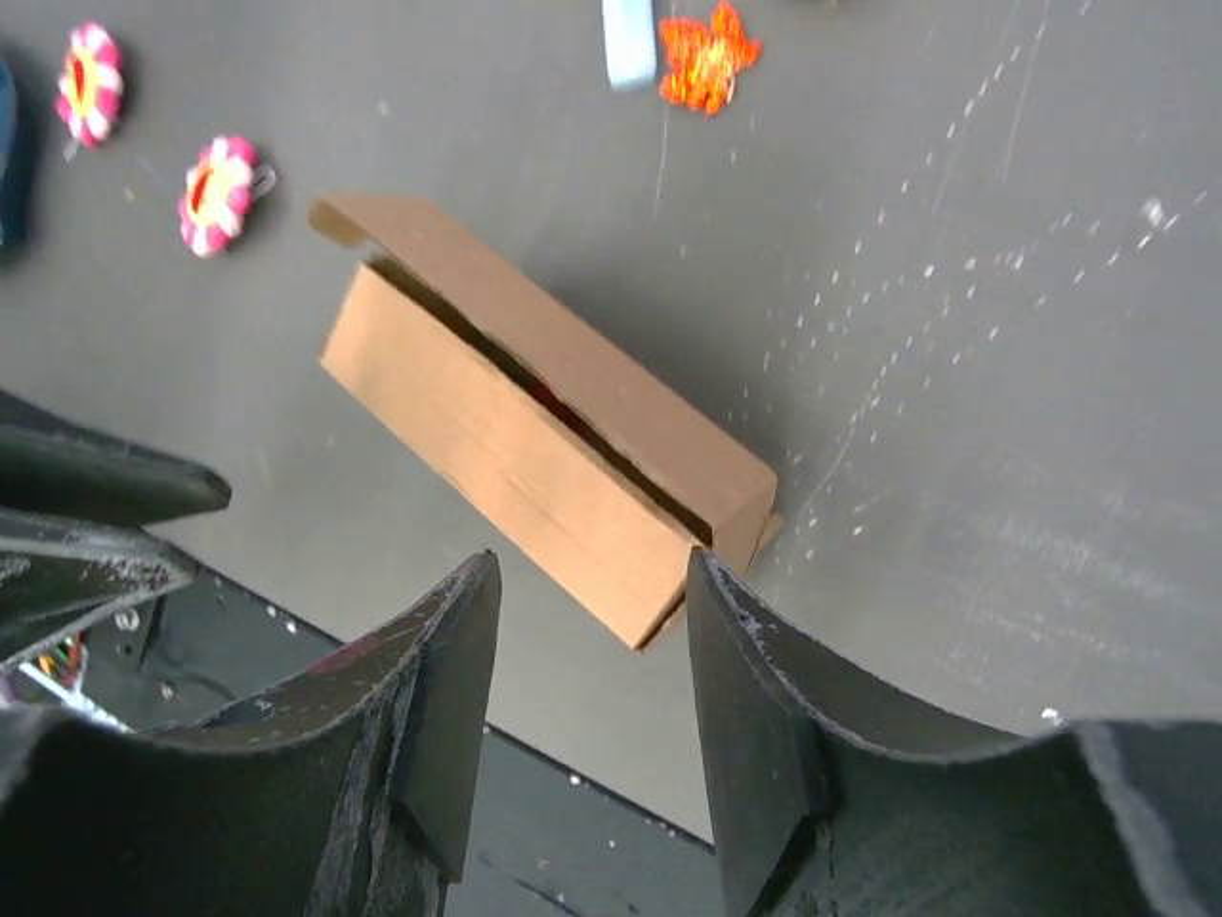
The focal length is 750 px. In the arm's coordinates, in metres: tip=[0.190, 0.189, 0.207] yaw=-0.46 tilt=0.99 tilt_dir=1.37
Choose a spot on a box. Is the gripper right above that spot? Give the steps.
Box: pixel (604, 476)
Spot straight below the gripper: (754, 538)
Gap right in the image ≈ -0.035 m
Gap up in the image ≈ 0.024 m
Image right, in the arm's axes = (cos(yaw), sin(yaw)) = (cos(-0.46), sin(-0.46)) = (0.896, -0.444)
Image up, in the arm's axes = (-sin(yaw), cos(yaw)) = (0.444, 0.896)
Move = gap right * image right + gap up * image up = -0.035 * (0.896, -0.444) + 0.024 * (0.444, 0.896) = (-0.021, 0.037) m
Goal = tip + move = (0.190, 0.189) + (-0.021, 0.037) = (0.169, 0.226) m
Distance to move = sqrt((-0.021)^2 + 0.037^2) = 0.043 m
Lined up (within 0.02 m)? 0.043 >= 0.02, so no
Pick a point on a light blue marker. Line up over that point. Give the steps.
Light blue marker: pixel (631, 62)
Spot straight below the gripper: (754, 538)
Gap right in the image ≈ -0.052 m
Gap up in the image ≈ 0.221 m
Image right, in the arm's axes = (cos(yaw), sin(yaw)) = (cos(-0.46), sin(-0.46)) = (0.896, -0.444)
Image up, in the arm's axes = (-sin(yaw), cos(yaw)) = (0.444, 0.896)
Move = gap right * image right + gap up * image up = -0.052 * (0.896, -0.444) + 0.221 * (0.444, 0.896) = (0.052, 0.221) m
Goal = tip + move = (0.190, 0.189) + (0.052, 0.221) = (0.242, 0.410) m
Distance to move = sqrt(0.052^2 + 0.221^2) = 0.227 m
Lined up already (within 0.02 m)? 0.227 >= 0.02, so no
